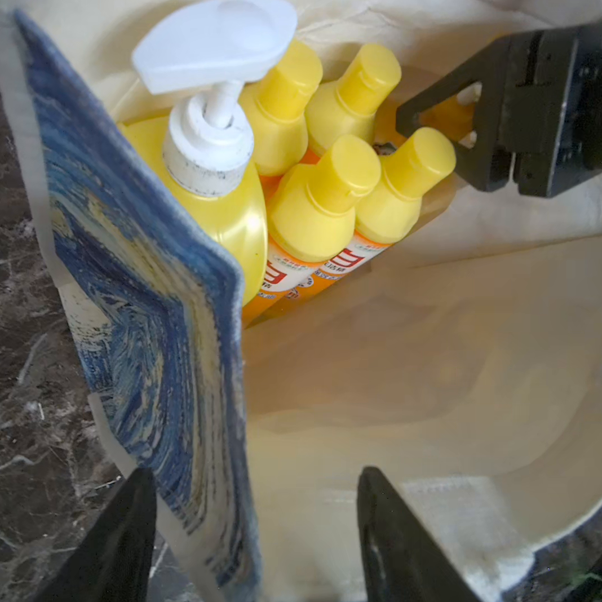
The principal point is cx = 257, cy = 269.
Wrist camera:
Using the camera's axis convention (x forward, y left, z up), give the vector in millimeters that goes from the gripper's fingertips to the dish soap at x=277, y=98.
[94, -11, 132]
Report x, y, z in millimeters for the white pump, relative to the camera, with axes x forward, y left, z up.
[105, 11, 60]
